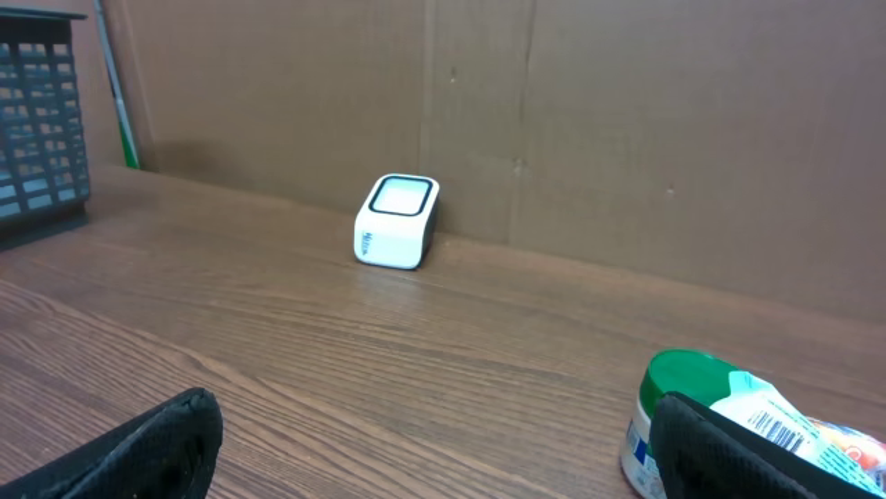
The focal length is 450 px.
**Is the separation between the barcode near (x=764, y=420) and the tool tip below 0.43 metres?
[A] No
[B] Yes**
B

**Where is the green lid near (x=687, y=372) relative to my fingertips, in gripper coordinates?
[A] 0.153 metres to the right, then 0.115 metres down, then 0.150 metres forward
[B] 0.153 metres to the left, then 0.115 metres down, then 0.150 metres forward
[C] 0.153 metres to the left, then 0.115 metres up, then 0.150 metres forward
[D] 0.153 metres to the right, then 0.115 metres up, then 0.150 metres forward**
A

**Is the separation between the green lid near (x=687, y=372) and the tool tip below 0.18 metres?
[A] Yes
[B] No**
B

